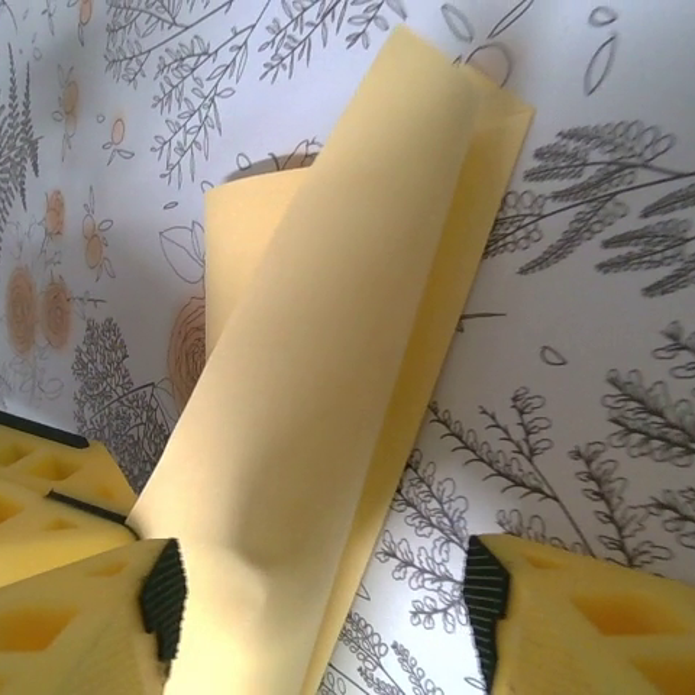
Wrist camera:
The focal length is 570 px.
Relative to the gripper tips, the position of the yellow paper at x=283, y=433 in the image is higher.
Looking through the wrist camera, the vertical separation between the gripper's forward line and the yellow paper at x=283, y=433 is 2 centimeters up.
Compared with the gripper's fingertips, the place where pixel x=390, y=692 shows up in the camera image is lower.
